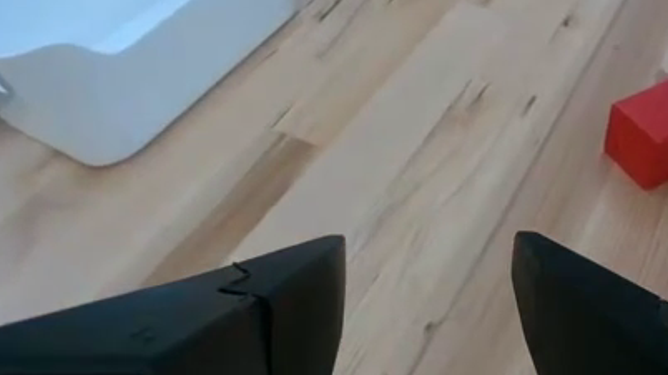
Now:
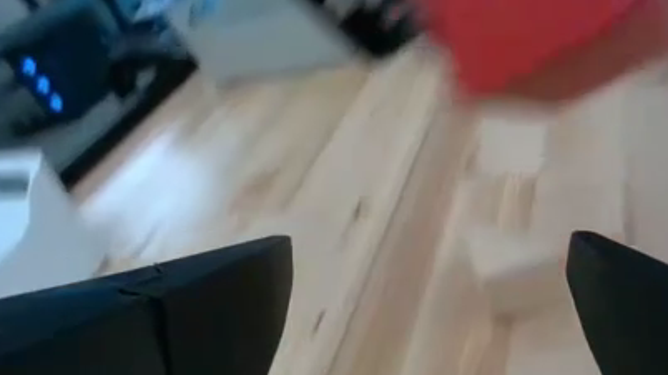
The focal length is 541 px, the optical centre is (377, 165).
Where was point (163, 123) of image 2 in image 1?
out of view
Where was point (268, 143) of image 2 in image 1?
out of view
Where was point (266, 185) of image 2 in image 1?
out of view
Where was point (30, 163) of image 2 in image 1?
out of view
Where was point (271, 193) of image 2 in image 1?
out of view
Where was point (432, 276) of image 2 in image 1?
hidden
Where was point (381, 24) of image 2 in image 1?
out of view
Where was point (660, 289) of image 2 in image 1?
on the gripper
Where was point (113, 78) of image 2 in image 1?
out of view
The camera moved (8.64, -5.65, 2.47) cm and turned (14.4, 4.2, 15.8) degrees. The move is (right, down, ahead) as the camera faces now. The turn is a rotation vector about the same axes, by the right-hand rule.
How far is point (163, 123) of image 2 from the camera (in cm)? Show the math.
Same point in image 1: out of view, so can't triangulate
Depth by eye ≈ 52.7 cm
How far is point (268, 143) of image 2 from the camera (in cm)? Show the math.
Same point in image 1: out of view, so can't triangulate
Depth by eye ≈ 42.8 cm
